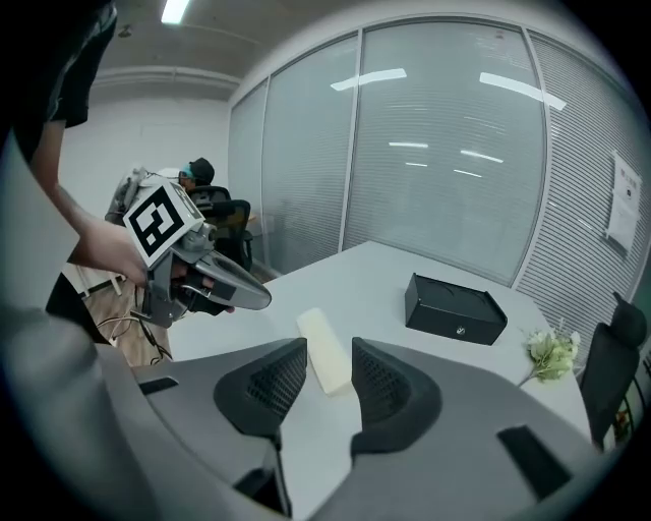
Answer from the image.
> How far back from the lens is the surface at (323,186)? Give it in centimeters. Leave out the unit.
113.0
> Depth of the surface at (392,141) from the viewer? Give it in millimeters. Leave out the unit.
743
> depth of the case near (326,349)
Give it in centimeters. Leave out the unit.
24.4
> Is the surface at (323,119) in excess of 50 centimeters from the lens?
yep
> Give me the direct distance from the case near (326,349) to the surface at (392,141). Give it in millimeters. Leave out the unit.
1064
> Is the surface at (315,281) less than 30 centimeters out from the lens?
nope
